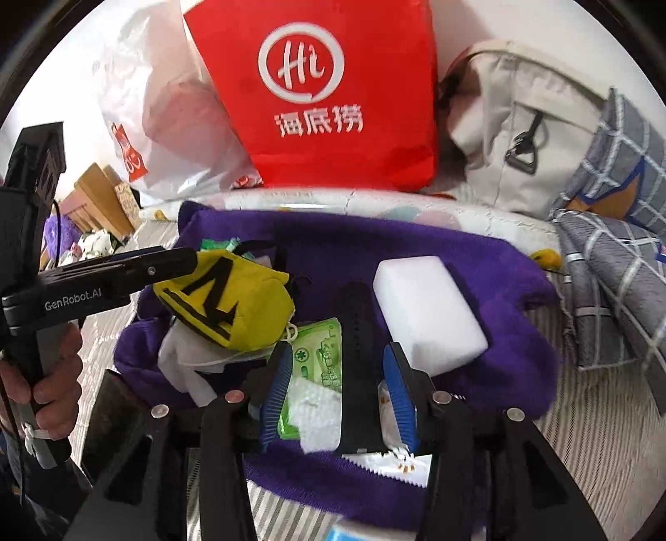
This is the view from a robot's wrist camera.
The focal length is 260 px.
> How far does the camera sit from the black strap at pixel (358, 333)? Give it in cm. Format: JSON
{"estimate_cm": 16.9}
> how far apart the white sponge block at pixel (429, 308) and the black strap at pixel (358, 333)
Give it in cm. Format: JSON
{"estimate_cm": 5.0}
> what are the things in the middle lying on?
they're on a purple cloth spread over a striped, light-coloured fabric surface.
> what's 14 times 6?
14 times 6 is 84.
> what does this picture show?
a black gripper over a purple cloth with small items on it, with a few bags lined up behind.
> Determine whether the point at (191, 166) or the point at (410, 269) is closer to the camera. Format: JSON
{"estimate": "point at (410, 269)"}
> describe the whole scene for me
a black gripper reaches over a purple cloth holding a white block, a yellow and black fabric item, a green packet and some crumpled white bits. behind it are a red bag with white chinese writing, a white plastic bag and a beige backpack, with grey checked fabric on the right. a hand is holding a black handle on the left.
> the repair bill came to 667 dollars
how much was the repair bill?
the repair bill was 667 dollars.
